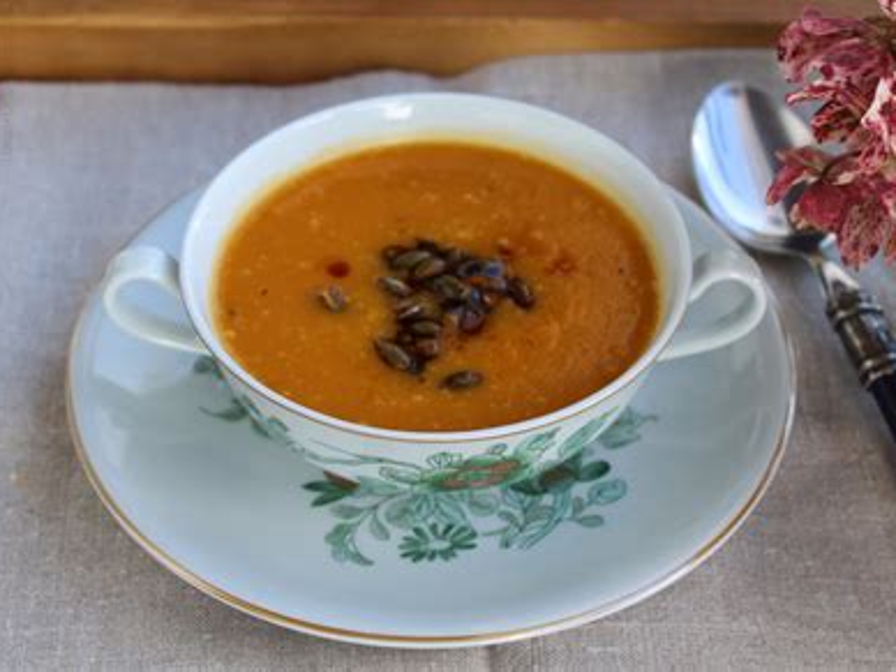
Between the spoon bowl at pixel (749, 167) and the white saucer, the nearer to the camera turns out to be the white saucer.
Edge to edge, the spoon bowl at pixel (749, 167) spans 34 mm.
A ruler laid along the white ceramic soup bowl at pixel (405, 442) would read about 153 mm.
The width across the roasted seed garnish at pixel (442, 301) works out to 39 mm.
